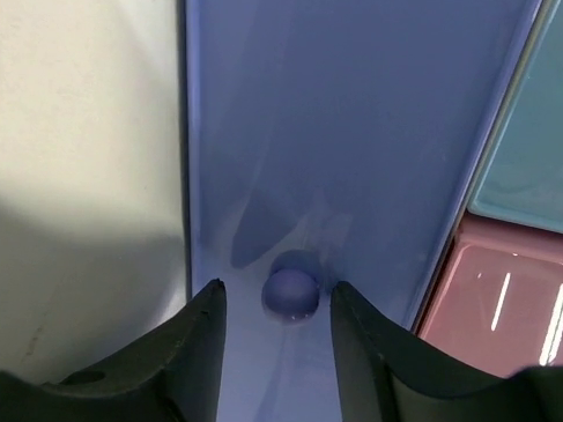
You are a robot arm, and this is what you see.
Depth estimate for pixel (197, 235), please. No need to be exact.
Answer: 14 centimeters
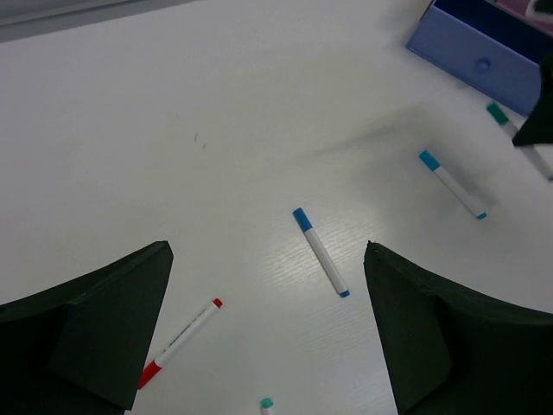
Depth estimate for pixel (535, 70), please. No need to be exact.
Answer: 47 centimeters
